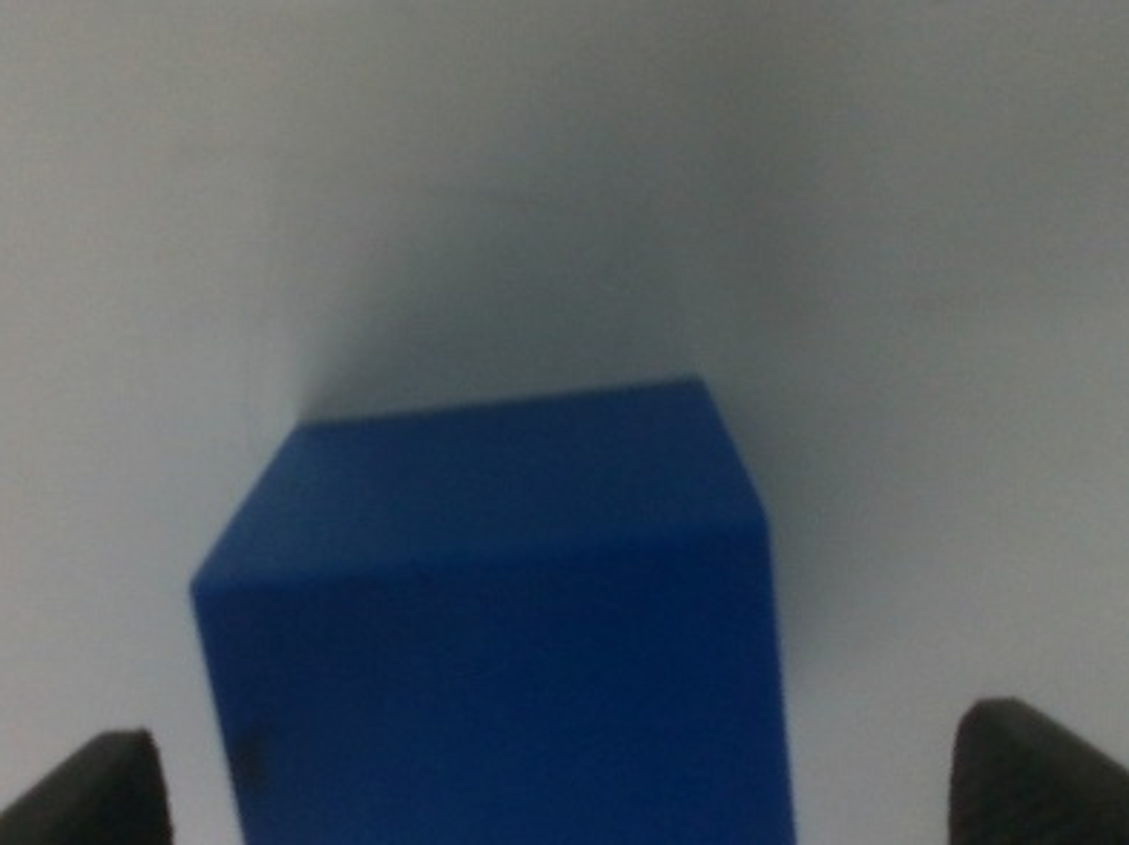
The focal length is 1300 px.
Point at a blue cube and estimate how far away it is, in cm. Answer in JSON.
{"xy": [504, 688], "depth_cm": 12.1}
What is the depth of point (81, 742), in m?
0.190
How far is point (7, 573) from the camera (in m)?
0.184
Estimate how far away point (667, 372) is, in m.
0.171
